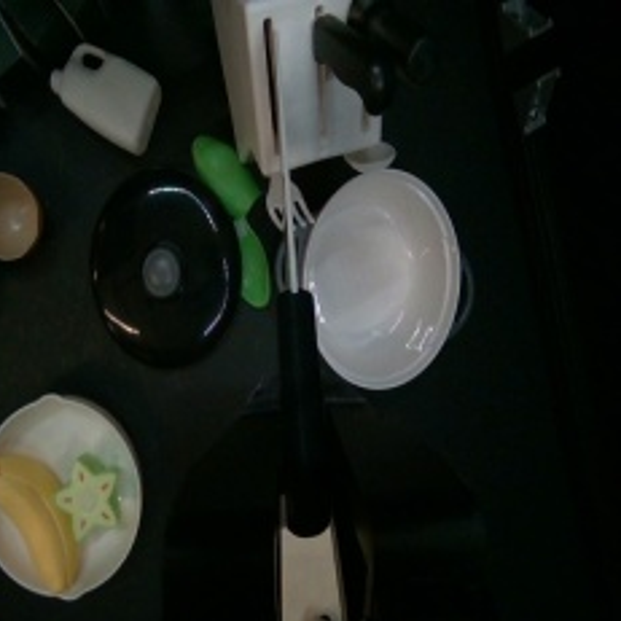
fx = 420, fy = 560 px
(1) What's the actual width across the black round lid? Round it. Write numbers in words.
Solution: eleven centimetres
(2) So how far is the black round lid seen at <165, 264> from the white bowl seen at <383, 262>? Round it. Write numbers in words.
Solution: seventeen centimetres
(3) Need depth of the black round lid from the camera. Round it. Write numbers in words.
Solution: twenty-nine centimetres
